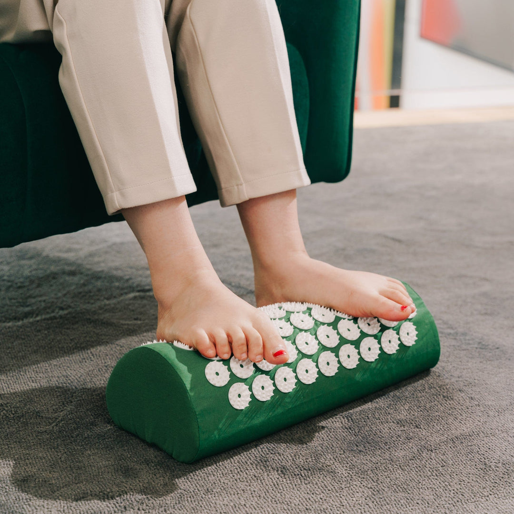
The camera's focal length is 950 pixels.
[request] Is point 189,245 nearer than 800 millimetres to the camera or not?
1: Yes
2: No
[reply] 2
[request] What's the camera depth reading for point 165,319?
1: 700 millimetres
2: 442 millimetres
3: 1108 millimetres
[reply] 3
[request] Ranking point 102,321 and point 263,53 by distance from the camera, which comes out farther?
1: point 102,321
2: point 263,53
[reply] 1
[request] Using depth, how far is point 165,319 from the green acupressure pillow located at 265,390?
1: 156 millimetres
2: 280 millimetres
3: 87 millimetres
[reply] 1
[request] Checking: how far is the green acupressure pillow from my camera right now?
1: 1032 millimetres
2: 262 millimetres
3: 520 millimetres
4: 132 millimetres
[reply] 1
